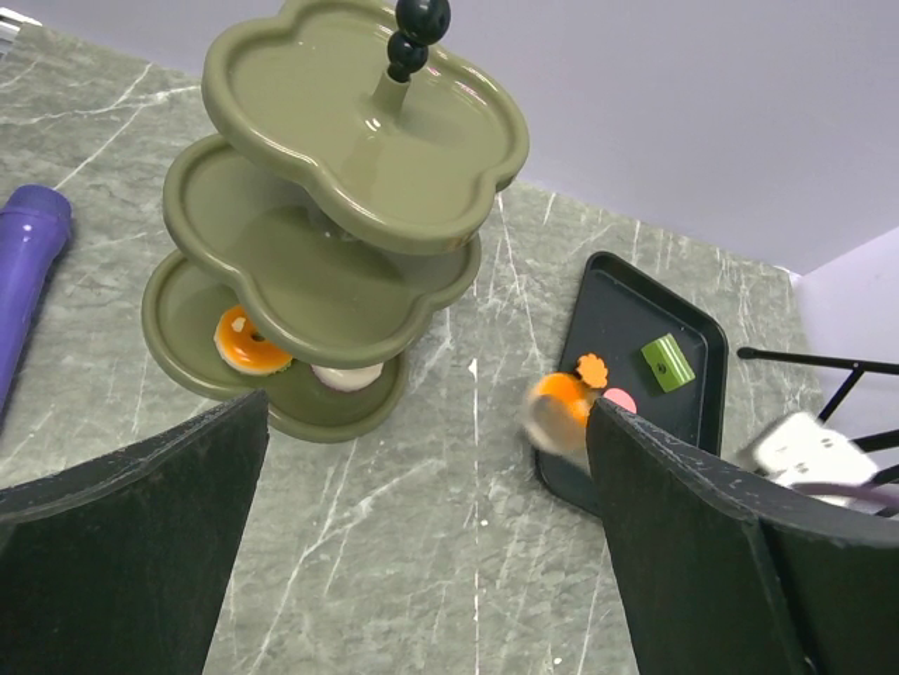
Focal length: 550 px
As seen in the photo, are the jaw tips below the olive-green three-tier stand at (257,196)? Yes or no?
Yes.
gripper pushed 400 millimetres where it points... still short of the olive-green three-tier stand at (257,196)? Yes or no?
no
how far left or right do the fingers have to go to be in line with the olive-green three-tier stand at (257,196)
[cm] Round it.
From here, 14 centimetres to the left.
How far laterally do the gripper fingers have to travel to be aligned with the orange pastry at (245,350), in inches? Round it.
Something like 7 inches to the left.
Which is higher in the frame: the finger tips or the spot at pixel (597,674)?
The finger tips are higher in the frame.
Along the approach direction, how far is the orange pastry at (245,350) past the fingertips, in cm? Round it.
The orange pastry at (245,350) is 21 centimetres ahead.
